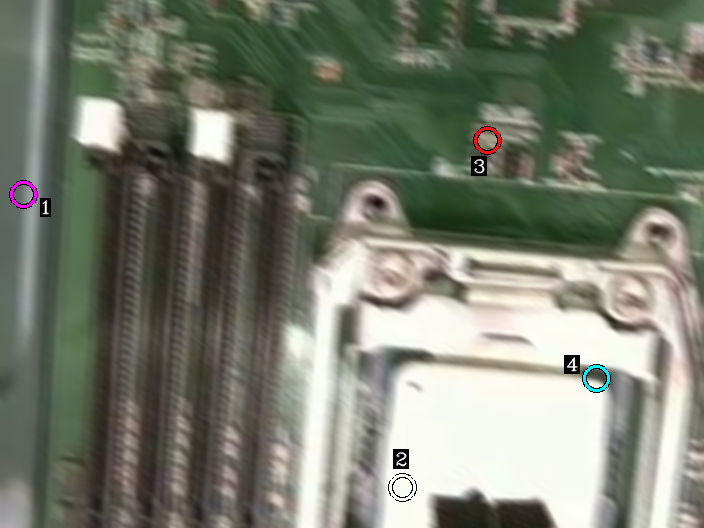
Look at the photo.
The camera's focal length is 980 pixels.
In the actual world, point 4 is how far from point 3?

0.050 m

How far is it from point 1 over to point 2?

0.092 m

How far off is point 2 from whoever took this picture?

0.196 m

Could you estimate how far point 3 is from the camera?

0.188 m

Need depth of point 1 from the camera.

0.191 m

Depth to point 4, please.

0.189 m

